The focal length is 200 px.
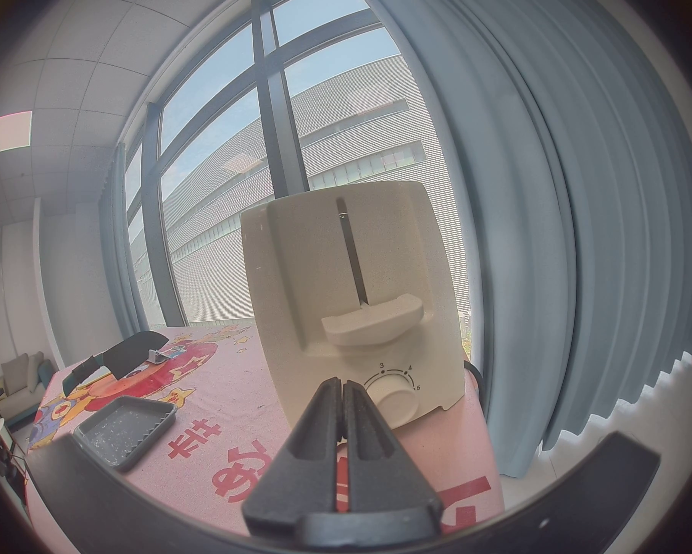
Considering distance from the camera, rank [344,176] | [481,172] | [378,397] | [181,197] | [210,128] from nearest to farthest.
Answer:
[378,397] < [481,172] < [344,176] < [210,128] < [181,197]

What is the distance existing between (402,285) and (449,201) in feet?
1.829

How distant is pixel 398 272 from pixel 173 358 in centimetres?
49.2

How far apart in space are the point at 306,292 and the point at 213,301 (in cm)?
129.9

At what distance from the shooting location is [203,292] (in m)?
1.133

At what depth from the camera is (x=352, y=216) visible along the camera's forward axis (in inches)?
4.10

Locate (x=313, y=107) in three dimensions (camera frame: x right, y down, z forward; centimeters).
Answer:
(-12.7, -66.6, 62.9)

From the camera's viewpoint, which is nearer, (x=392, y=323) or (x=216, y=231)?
(x=392, y=323)

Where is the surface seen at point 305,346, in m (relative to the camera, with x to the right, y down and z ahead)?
(-0.021, 0.036, 0.097)

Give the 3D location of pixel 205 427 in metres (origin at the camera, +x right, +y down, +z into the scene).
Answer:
(-0.136, 0.145, 0.136)

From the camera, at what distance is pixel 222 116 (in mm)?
831

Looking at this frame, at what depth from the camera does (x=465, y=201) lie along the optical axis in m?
0.429

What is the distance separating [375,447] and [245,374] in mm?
248

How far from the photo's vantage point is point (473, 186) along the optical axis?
16.27 inches

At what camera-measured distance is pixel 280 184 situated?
68.4 cm

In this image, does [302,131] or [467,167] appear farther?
[302,131]

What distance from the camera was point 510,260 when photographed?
38.5 cm

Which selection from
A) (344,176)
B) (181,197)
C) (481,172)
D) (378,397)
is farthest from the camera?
(181,197)

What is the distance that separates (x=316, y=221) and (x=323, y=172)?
2.187 feet

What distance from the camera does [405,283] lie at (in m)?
0.110

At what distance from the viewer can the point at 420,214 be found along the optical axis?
0.114m

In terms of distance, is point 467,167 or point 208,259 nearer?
point 467,167

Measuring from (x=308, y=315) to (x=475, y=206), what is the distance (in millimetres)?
512
